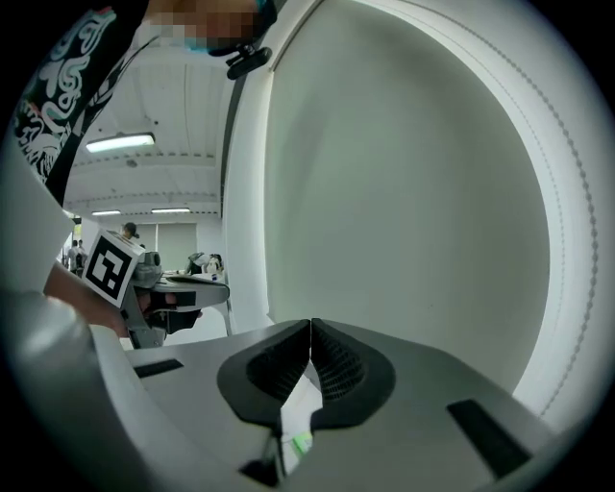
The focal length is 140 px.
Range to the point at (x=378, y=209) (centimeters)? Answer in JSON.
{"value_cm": 20.0}
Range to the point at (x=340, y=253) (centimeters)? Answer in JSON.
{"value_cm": 27.7}
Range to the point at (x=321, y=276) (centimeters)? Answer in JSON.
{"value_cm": 33.5}
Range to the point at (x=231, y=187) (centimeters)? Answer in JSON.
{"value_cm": 67.2}
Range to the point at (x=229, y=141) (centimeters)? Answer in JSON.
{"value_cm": 183.4}
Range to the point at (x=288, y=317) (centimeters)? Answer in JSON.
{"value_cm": 51.9}
